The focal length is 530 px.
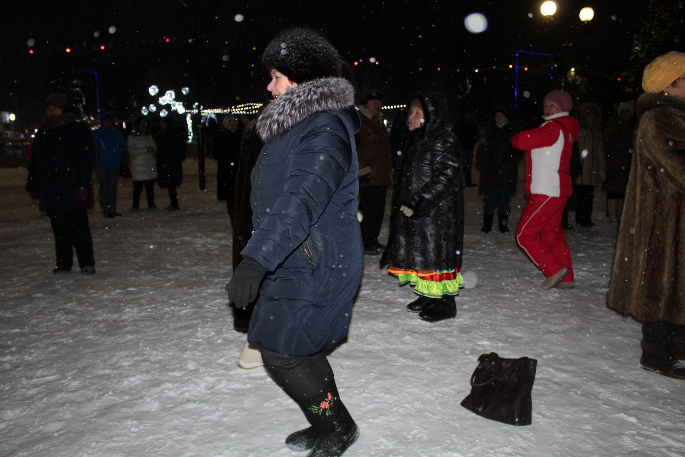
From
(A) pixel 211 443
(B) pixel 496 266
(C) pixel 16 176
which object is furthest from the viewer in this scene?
(C) pixel 16 176

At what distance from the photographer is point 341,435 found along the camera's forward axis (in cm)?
233

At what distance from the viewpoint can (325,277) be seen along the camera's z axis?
6.82ft

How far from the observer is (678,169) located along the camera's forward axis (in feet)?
9.51

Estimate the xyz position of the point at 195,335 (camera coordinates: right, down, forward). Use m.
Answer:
(-1.07, 0.78, 3.88)

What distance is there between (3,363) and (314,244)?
2.64 metres

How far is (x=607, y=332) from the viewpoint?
389 centimetres

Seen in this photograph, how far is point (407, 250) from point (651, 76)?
1944mm

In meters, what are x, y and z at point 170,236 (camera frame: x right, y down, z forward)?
(-2.51, 0.11, 7.76)

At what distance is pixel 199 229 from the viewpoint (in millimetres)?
8297

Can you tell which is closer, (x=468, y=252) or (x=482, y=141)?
(x=468, y=252)

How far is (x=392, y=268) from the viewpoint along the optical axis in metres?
4.18

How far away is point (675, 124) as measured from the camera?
114 inches

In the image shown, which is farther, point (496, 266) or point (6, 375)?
point (496, 266)

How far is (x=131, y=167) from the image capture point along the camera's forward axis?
33.3ft

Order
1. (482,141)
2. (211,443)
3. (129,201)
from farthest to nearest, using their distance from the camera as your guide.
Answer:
(129,201), (482,141), (211,443)

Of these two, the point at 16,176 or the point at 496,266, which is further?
the point at 16,176

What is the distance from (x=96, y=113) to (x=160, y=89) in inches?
588

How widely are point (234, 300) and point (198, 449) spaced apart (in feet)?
3.44

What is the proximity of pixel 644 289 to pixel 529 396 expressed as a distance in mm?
1080

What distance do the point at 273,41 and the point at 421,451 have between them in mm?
1952

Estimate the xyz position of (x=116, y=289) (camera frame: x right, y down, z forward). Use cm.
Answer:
(-217, 58, 512)

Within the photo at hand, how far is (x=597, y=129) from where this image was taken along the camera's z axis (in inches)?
321
